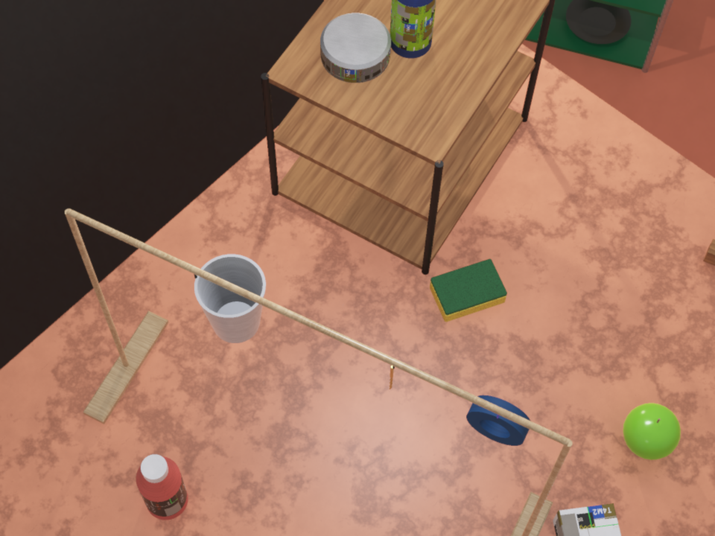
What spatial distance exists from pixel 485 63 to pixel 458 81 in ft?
0.144

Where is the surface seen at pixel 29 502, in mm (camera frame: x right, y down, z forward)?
(-403, 289, 1538)

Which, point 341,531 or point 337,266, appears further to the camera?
point 337,266

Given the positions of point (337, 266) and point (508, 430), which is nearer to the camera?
point (508, 430)

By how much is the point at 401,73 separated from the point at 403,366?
18.26 inches

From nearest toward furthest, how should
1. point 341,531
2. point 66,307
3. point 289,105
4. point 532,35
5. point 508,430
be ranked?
1. point 508,430
2. point 341,531
3. point 66,307
4. point 289,105
5. point 532,35

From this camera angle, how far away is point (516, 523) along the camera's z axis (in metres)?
1.522

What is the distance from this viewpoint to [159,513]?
150.6cm

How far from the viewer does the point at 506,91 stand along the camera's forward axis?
1.665 m

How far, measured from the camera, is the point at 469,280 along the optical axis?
165.8 cm

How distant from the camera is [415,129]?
1.478 m

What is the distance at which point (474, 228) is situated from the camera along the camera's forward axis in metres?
1.727

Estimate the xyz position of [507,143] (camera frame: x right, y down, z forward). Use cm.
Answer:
(21.5, -17.8, 178.8)

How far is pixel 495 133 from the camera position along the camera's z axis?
1.791 m

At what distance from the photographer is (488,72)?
151.8 cm

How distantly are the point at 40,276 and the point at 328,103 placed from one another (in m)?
0.791

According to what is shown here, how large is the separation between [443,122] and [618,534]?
0.532 metres
